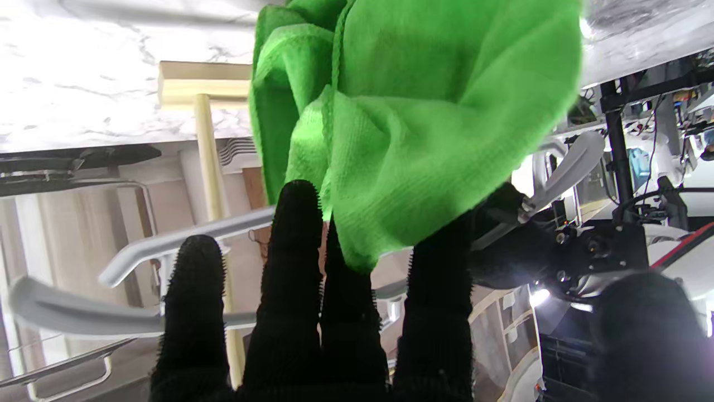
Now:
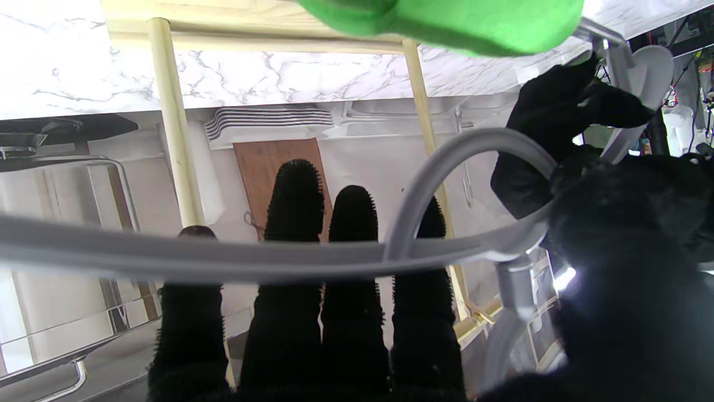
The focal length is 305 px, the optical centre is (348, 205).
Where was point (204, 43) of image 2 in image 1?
[232, 105]
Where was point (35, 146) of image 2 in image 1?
[74, 170]
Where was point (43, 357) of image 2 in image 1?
[76, 352]
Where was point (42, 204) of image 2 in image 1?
[78, 219]
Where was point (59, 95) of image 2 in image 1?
[104, 133]
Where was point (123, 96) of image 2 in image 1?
[155, 132]
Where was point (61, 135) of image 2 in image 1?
[95, 160]
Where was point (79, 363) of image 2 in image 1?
[106, 358]
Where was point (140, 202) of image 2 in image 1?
[161, 220]
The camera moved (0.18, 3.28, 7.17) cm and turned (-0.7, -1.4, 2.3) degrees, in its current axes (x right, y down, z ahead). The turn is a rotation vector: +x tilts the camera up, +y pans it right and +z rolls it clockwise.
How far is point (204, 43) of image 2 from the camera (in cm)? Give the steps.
Match in image 1: (232, 105)
Lens distortion: small
Without the rotation = (232, 105) rotated by (0.7, 1.4, -2.3) degrees = (236, 106)
Shift in y = 106 − 43 = 63 px
Pixels from centre = 106 − 205 = -99 px
Depth = (focal length × move down − pixels from centre × move ahead) / shift = (305 × 3.28 − (-99) × 7.17) / 63 = (1000.4 − (-709.83)) / 63 = 1710.23 / 63 = 27.1 cm
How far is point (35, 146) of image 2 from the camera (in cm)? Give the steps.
Match in image 1: (74, 170)
Lens distortion: small
Without the rotation = (74, 170) rotated by (0.7, 1.4, -2.3) degrees = (86, 178)
Shift in x = 86 − 35 = 51 px
Pixels from centre = 86 − 348 = -262 px
Depth = (focal length × move right − pixels from centre × move ahead) / shift = (305 × 0.18 − (-262) × 7.17) / 51 = (54.9 − (-1878.54)) / 51 = 1933.44 / 51 = 37.9 cm
